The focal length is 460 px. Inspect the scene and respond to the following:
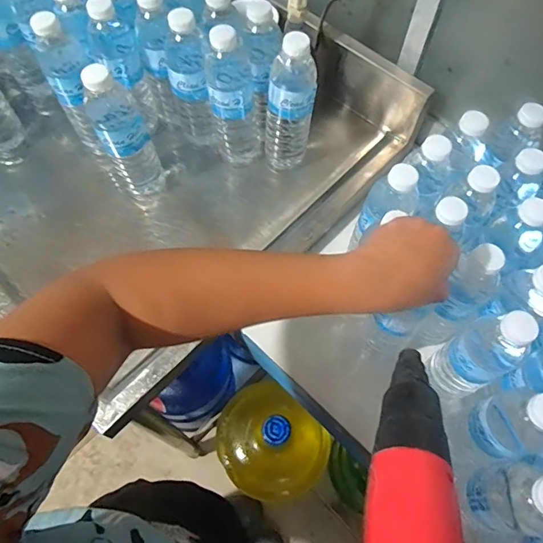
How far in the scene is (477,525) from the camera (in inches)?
20.72

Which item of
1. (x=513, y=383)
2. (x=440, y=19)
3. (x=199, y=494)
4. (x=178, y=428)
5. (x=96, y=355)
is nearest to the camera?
(x=96, y=355)

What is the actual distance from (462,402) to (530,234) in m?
0.22

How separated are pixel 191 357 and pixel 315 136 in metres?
0.41

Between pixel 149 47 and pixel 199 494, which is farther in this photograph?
pixel 199 494

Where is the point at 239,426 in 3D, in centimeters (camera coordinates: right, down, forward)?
(-6.9, 33.7, 99.7)

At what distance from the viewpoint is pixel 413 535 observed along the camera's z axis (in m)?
0.32

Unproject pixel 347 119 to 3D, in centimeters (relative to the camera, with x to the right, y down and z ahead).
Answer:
(12.8, -25.7, 77.7)

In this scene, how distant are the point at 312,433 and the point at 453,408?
48.0 cm

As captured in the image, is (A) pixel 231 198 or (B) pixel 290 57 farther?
(A) pixel 231 198

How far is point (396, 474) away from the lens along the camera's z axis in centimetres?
35.5

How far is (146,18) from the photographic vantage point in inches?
23.48

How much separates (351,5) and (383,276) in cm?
56.2

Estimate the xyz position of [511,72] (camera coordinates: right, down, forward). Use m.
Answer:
(0.323, -0.268, 0.619)

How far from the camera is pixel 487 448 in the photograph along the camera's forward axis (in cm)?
45.4

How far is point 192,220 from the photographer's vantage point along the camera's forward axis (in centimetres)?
66.1

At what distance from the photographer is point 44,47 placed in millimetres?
573

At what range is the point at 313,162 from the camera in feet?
2.36

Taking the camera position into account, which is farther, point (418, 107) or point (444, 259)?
point (418, 107)

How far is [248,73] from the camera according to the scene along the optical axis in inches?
23.64

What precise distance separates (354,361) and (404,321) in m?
0.14

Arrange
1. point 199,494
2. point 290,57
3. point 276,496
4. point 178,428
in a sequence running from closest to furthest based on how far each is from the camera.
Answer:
1. point 290,57
2. point 199,494
3. point 276,496
4. point 178,428

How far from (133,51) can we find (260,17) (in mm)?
179
